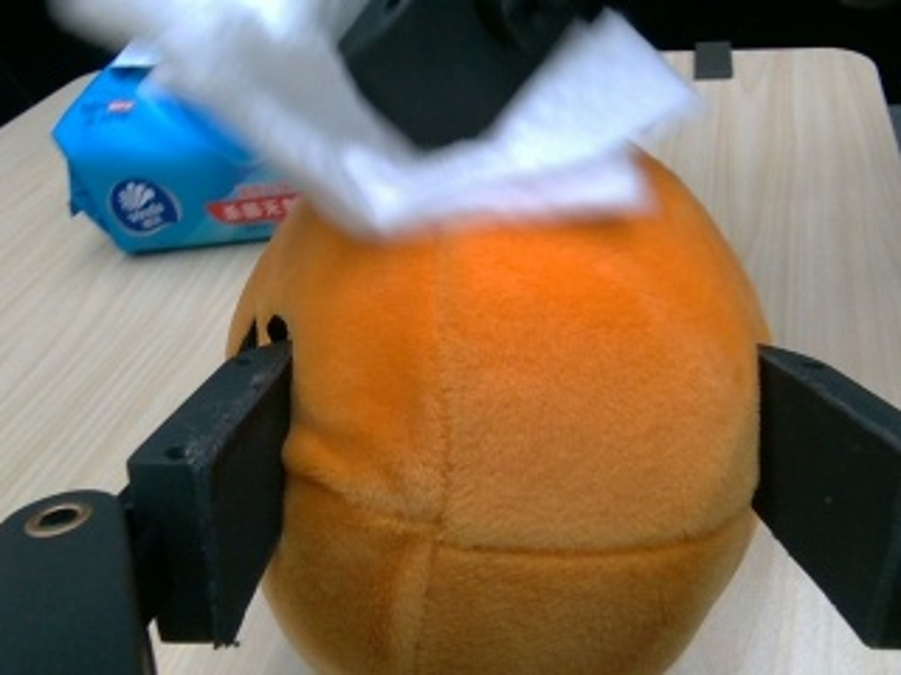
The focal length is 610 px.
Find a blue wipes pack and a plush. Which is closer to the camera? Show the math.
Blue wipes pack: at (173, 187), depth ~ 27.6 cm
Plush: at (519, 457), depth ~ 6.9 cm
Compare the depths: 6.9 < 27.6
Answer: plush
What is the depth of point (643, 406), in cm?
7.1
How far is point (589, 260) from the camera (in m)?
0.07
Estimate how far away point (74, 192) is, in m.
0.29
